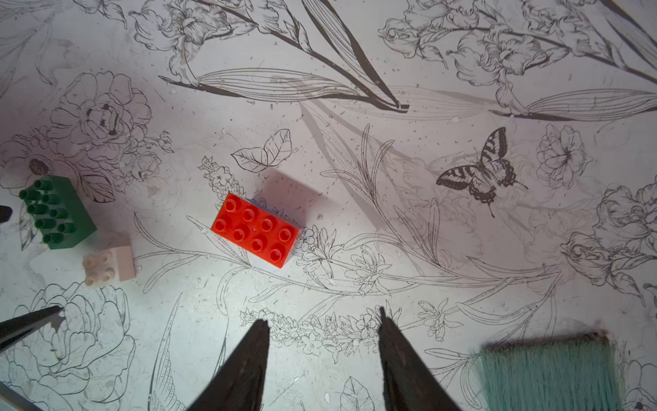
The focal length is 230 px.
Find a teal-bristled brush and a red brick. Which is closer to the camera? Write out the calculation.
Teal-bristled brush: at (546, 370), depth ≈ 21.4 cm
Red brick: at (256, 229), depth ≈ 18.1 cm
Depths: 18.1 < 21.4
Answer: red brick
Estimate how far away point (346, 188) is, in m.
0.242
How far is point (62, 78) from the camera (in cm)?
25.7
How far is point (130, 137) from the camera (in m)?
0.251
